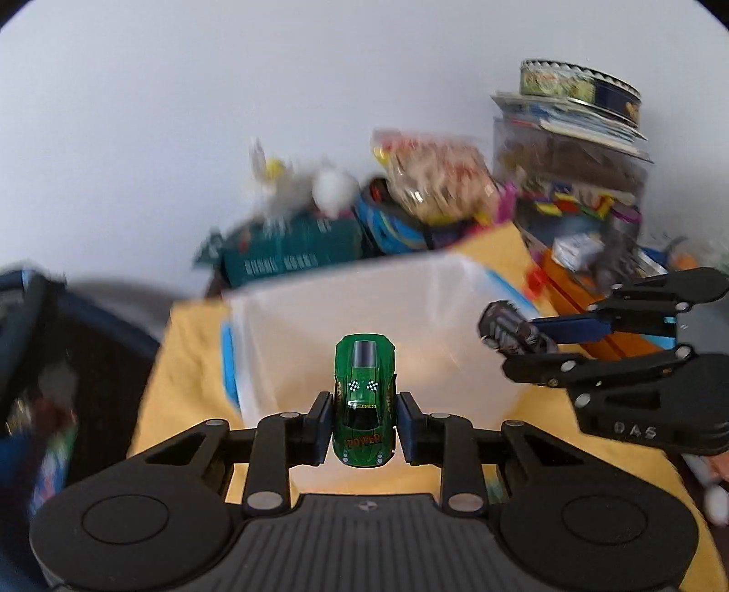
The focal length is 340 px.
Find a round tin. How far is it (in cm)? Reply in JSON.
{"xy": [579, 89], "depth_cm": 37.7}
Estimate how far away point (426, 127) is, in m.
0.645
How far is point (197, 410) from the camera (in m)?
0.350
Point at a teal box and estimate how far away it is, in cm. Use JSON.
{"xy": [292, 255], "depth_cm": 59.3}
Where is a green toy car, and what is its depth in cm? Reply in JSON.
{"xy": [363, 405], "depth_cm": 12.6}
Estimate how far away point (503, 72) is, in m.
0.564
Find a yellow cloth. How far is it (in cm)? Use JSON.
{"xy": [182, 355], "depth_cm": 40.9}
